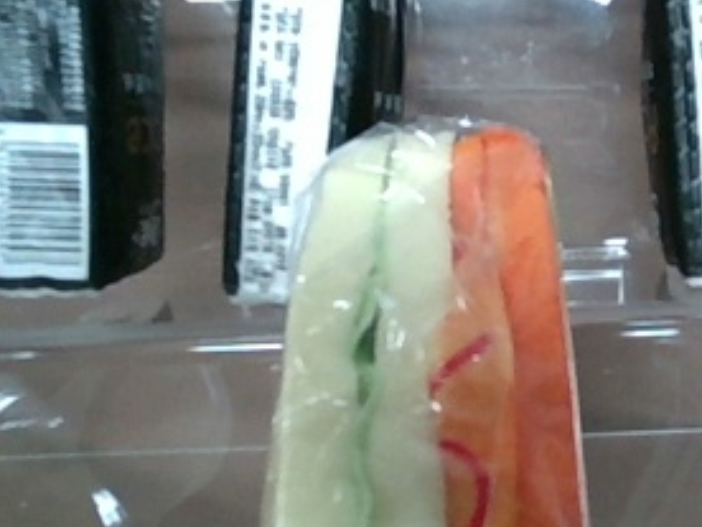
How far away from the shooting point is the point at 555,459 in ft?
0.474

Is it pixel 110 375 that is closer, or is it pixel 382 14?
pixel 382 14

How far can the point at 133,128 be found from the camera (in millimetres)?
227

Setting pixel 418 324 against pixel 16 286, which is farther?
pixel 16 286

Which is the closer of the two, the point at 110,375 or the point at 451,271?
the point at 451,271

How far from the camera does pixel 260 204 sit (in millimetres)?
209

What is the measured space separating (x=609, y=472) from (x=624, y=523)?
0.020 m

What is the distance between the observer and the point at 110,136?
8.51 inches

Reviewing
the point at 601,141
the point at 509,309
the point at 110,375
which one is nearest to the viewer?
the point at 509,309

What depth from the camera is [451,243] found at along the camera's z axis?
16.7cm

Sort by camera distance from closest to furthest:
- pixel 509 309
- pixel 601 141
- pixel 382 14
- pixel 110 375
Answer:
pixel 509 309 → pixel 382 14 → pixel 601 141 → pixel 110 375

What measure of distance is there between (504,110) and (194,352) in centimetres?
13.7

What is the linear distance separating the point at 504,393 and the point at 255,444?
0.752ft

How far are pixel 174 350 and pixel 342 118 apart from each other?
17.4 cm

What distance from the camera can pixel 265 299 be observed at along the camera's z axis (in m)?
0.212

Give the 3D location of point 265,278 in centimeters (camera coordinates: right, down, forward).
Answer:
(-1.7, 0.3, 21.1)

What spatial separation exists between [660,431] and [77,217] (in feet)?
0.726

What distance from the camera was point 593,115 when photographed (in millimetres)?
329

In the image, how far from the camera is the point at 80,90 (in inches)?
8.30

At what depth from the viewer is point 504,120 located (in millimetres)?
335

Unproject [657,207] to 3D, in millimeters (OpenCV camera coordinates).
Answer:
(69, -13, 213)

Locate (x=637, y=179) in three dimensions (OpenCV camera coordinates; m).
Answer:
(0.098, -0.029, 0.328)

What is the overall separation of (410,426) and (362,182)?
0.050m
